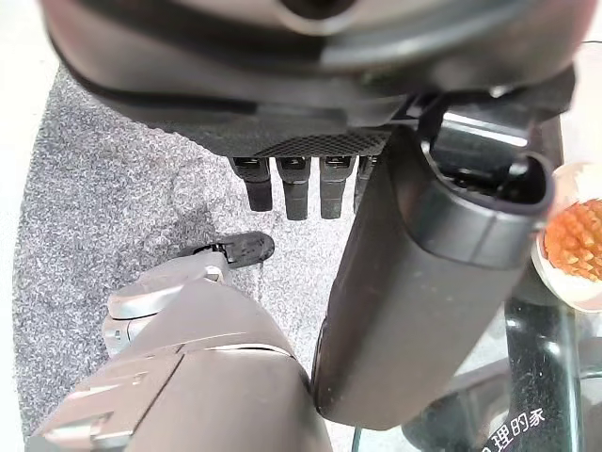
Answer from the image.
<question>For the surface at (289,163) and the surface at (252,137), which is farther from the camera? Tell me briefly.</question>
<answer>I think the surface at (289,163).</answer>
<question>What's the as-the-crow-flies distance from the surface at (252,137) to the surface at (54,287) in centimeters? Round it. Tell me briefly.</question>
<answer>About 62 cm apart.</answer>
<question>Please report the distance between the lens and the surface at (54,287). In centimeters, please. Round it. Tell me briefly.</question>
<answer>It's about 50 cm away.</answer>
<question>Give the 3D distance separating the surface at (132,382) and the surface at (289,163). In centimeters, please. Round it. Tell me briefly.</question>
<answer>Around 10 cm, point to point.</answer>
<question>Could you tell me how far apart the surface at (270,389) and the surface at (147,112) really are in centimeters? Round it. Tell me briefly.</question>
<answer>My estimate is 10 cm.</answer>
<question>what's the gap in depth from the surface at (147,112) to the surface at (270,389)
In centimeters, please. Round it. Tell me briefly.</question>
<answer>Around 6 cm, I think.</answer>
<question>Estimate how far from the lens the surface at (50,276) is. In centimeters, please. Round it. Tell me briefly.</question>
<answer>The camera is 49 cm from the surface at (50,276).</answer>
